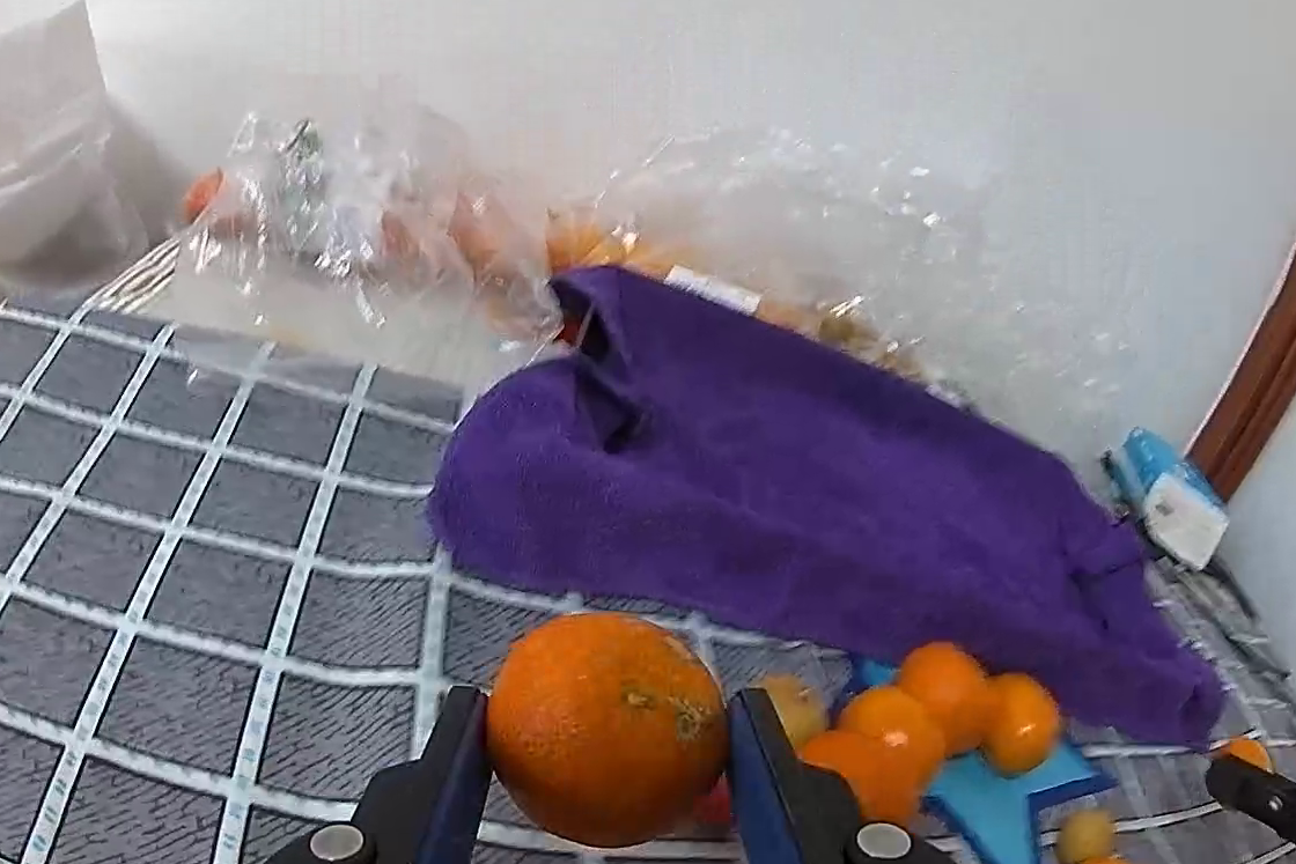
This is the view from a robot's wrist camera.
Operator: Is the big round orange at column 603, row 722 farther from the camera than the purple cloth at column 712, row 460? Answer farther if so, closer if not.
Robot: closer
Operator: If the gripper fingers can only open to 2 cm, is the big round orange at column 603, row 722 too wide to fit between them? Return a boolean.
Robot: true
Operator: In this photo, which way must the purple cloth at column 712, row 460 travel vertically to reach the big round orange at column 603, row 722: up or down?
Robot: down
